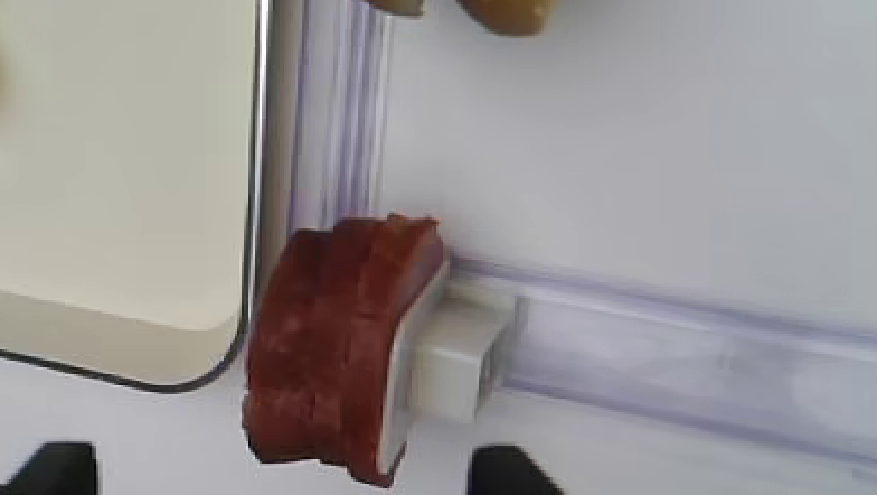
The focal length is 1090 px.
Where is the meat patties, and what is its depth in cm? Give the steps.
Pixel: (336, 341)
Edge pixels: (310, 461), (374, 218)
Span in the image = sqrt((374 - 310)**2 + (461 - 218)**2) = 251 px
True span ~ 6.1 cm
Depth = focal length * true span / span in the image = 1090 * 6.1 / 251 = 26.5 cm
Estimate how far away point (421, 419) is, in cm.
31.0
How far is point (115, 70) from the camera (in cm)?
31.8
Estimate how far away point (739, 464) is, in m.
0.280
